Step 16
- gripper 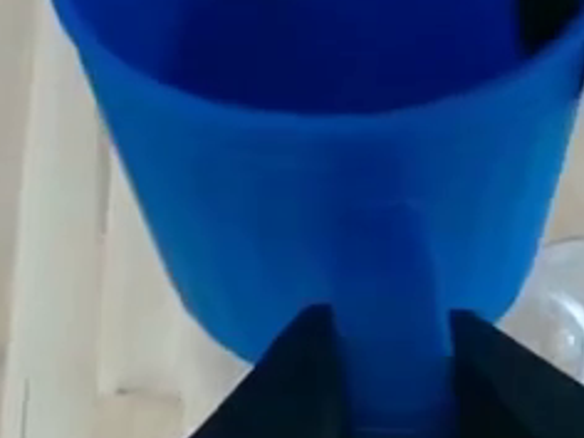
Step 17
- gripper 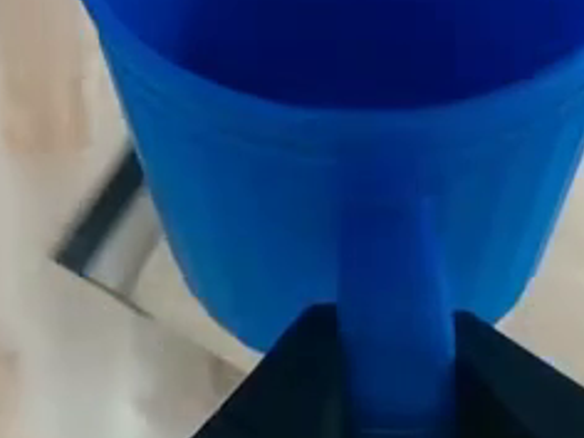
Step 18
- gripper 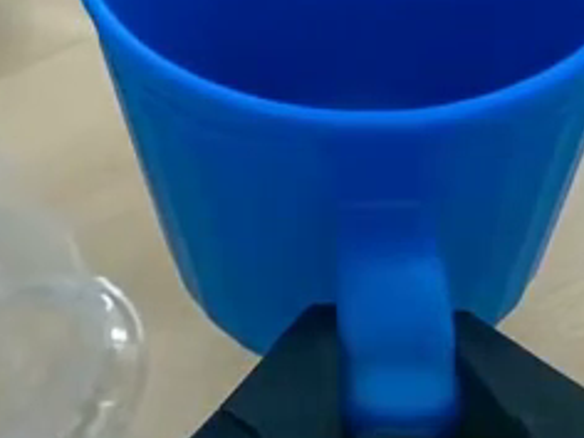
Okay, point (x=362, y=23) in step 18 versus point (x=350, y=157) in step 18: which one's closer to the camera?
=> Point (x=350, y=157) in step 18.
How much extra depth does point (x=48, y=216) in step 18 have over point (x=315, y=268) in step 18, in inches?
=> 5.2 inches.
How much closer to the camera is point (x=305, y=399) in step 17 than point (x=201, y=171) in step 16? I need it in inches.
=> 1.6 inches.
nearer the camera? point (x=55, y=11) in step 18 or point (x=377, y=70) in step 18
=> Point (x=377, y=70) in step 18.
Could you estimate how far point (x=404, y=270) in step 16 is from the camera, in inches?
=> 3.9 inches.
